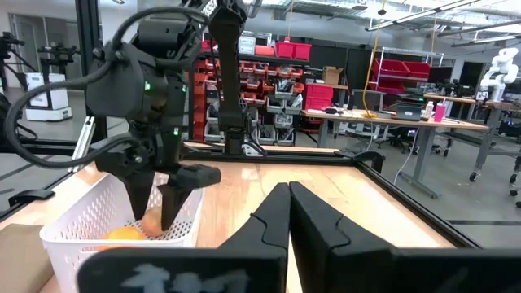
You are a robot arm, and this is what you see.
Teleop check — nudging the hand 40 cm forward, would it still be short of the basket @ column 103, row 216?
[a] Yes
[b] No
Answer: b
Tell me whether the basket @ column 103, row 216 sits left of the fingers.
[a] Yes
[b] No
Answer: a
